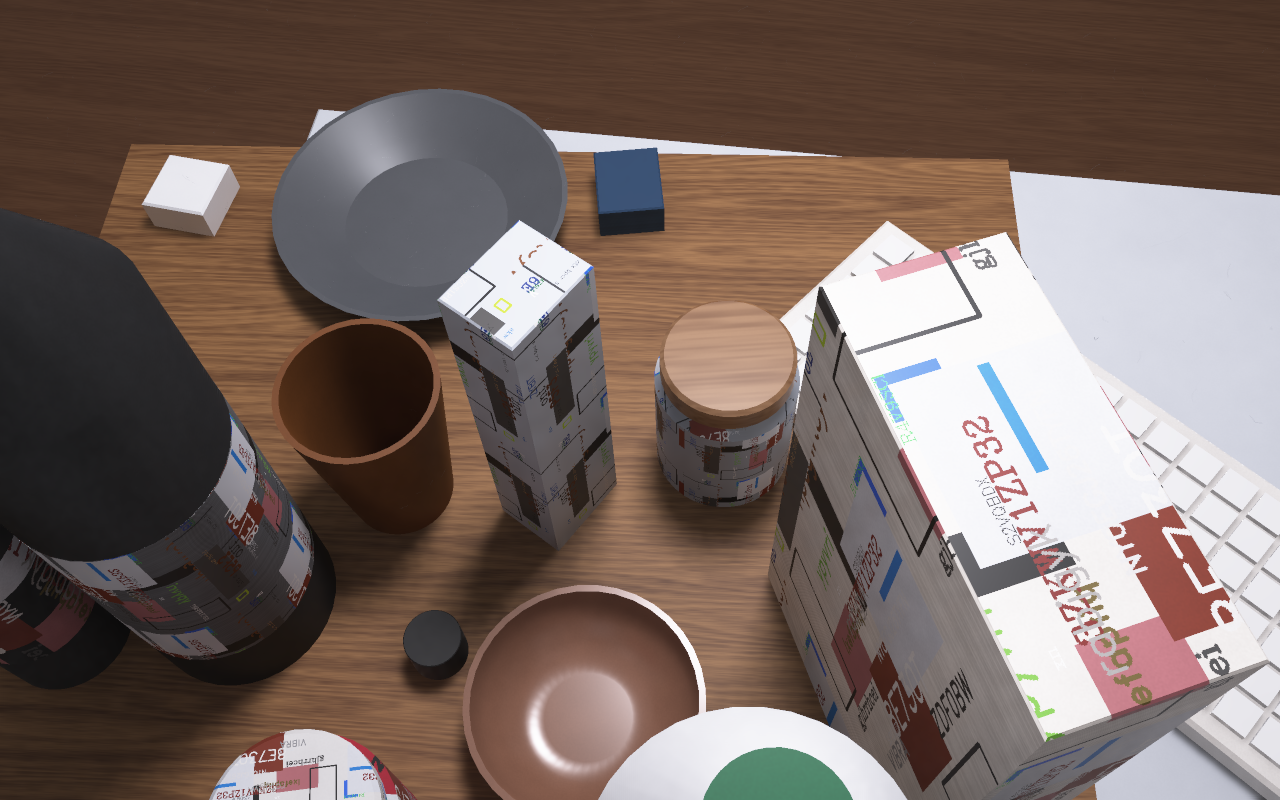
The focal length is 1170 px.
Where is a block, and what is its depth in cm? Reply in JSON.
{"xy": [191, 195], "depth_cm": 67.2}
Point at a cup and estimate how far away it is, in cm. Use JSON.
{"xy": [366, 413], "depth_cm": 58.0}
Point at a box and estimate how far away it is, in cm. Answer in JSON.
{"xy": [986, 542], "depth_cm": 31.6}
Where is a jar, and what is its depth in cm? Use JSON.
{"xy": [725, 402], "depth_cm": 50.9}
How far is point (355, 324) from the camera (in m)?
0.530
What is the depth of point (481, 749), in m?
0.509
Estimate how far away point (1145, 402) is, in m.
0.596
